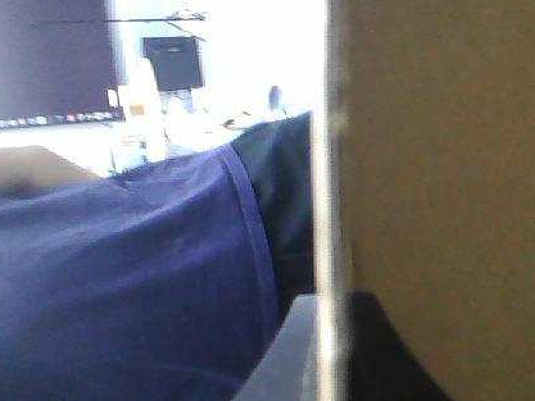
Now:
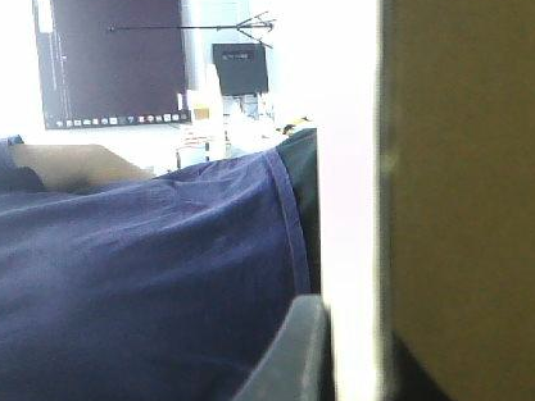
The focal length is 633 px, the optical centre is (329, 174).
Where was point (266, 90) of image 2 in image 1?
[200, 84]
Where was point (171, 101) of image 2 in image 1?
[102, 98]
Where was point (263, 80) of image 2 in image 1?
[197, 74]
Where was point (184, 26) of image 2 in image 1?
[110, 19]
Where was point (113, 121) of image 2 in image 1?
[41, 120]
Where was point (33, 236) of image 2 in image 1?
out of view
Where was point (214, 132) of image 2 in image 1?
[152, 129]
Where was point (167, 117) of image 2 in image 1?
[98, 115]
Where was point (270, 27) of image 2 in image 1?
[201, 19]
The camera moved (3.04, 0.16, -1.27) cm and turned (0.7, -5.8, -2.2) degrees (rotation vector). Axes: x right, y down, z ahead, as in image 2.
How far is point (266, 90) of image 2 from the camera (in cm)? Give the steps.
Match in image 1: (200, 84)
Lens distortion: small
With the camera's turn undone = (200, 84) rotated by (-0.7, 5.8, 2.2) degrees = (269, 90)
Parallax in x = 269 − 266 = 3 px, too small to triangulate
Estimated depth ≈ 448.2 cm
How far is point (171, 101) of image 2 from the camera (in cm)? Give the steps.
Match in image 1: (102, 98)
Lens distortion: small
With the camera's turn undone = (102, 98) rotated by (-0.7, 5.8, 2.2) degrees = (175, 101)
Parallax in x = 175 − 171 = 4 px, too small to triangulate
Estimated depth ≈ 447.6 cm
